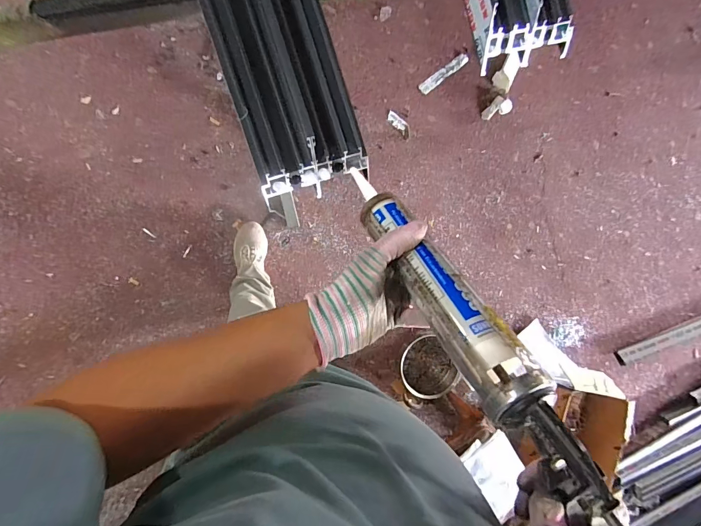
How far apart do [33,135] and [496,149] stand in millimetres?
1583

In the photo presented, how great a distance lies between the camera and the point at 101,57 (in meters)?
1.222

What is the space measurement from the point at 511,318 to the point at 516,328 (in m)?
0.053

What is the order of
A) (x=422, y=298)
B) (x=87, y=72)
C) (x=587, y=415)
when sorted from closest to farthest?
(x=422, y=298) < (x=87, y=72) < (x=587, y=415)

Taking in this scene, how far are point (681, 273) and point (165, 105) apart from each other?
215.6 centimetres

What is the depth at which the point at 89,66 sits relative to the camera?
1.218m

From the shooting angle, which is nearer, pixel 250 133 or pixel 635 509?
pixel 250 133

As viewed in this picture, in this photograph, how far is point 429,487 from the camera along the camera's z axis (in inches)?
10.43

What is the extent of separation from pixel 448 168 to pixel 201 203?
90.2 centimetres

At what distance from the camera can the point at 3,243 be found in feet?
3.942

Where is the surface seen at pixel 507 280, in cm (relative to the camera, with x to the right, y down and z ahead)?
(62.8, 7.0, 152.9)

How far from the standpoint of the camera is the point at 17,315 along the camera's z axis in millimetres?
1217

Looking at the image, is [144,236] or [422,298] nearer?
[422,298]

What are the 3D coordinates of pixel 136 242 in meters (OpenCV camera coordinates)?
(-0.705, -0.067, 1.277)

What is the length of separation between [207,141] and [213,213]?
23.8 cm

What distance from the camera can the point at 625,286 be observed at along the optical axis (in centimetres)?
161.7

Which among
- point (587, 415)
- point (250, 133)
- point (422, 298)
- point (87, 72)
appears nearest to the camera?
point (422, 298)

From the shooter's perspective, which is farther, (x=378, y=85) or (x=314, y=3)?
(x=378, y=85)

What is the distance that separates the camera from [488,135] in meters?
1.474

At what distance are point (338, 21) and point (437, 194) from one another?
70.9cm

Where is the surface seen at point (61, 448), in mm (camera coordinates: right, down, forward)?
(-182, 117, 245)

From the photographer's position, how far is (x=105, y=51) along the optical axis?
1222 millimetres

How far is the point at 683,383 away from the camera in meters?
1.696
